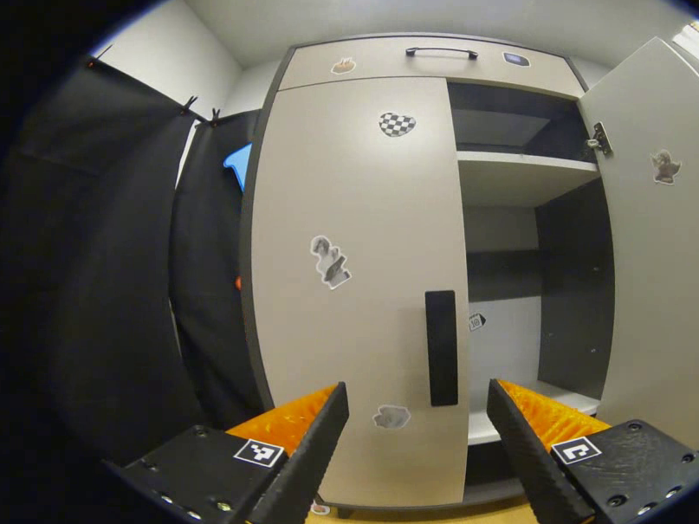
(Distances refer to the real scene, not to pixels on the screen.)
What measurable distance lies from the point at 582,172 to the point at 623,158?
7.9 cm

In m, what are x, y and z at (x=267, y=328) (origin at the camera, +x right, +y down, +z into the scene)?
(-0.103, 0.089, 0.319)

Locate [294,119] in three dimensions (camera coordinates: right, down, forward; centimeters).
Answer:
(-8.7, -21.3, 32.6)

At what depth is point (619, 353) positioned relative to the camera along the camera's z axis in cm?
22.0

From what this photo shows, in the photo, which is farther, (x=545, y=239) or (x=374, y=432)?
(x=545, y=239)

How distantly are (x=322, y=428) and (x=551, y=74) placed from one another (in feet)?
1.884

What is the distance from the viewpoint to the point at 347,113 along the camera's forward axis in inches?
12.42

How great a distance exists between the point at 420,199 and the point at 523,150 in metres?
0.425

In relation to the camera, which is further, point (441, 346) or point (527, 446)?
point (441, 346)

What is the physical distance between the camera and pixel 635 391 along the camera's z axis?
0.168 metres

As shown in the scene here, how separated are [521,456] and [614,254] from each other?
0.357 metres

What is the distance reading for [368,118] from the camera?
0.311m

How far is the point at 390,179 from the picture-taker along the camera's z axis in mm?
303

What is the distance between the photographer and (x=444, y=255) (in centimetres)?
29.0

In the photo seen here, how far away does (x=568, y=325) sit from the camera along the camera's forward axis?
0.379 m

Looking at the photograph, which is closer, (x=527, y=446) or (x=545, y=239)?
(x=527, y=446)

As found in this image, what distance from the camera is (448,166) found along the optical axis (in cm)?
29.4

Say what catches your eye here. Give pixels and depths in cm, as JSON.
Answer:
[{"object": "shoe cabinet", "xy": [425, 59], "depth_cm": 30.5}, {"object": "black door handle", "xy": [441, 347], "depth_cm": 26.9}]
